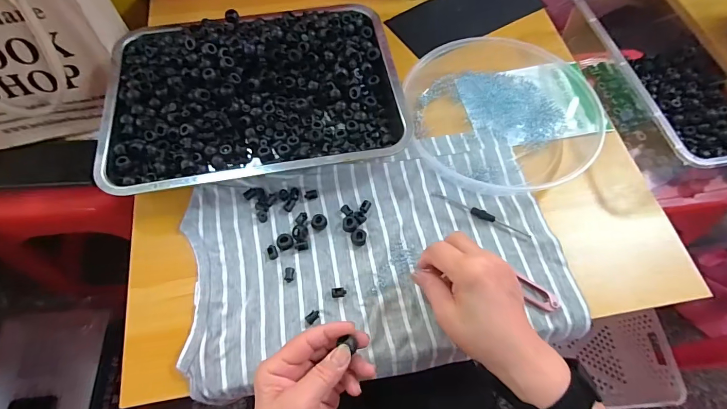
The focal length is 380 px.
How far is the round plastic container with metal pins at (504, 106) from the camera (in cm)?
48.0
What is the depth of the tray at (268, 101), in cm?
45.8
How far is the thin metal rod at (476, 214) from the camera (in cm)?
42.1
